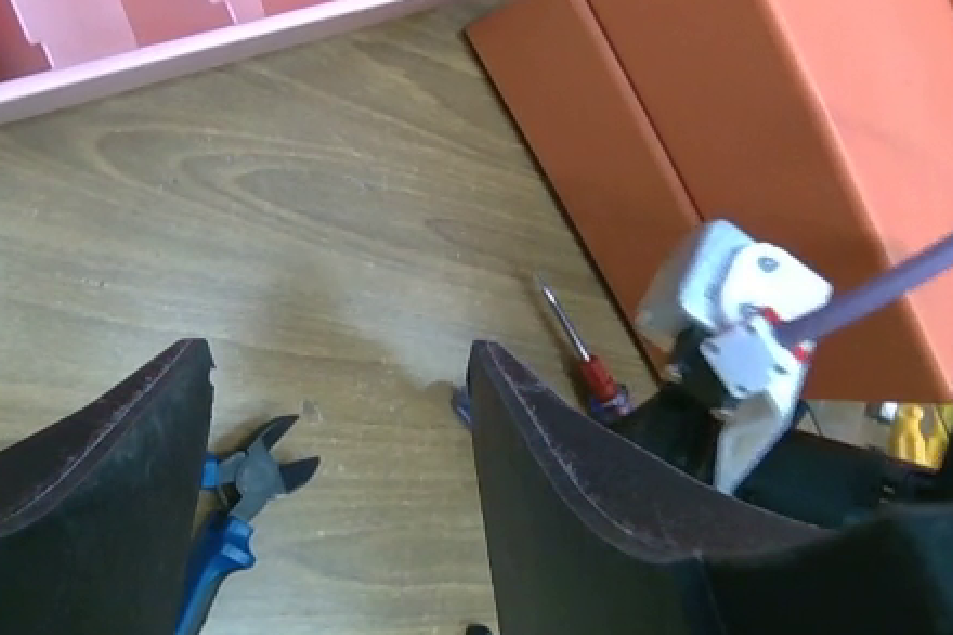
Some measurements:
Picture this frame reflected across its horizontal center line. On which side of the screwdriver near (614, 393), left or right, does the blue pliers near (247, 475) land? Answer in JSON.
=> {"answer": "left"}
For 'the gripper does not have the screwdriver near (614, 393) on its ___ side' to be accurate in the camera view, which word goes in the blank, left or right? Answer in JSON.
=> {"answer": "left"}
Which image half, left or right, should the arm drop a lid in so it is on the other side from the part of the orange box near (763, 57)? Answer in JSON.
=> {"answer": "left"}
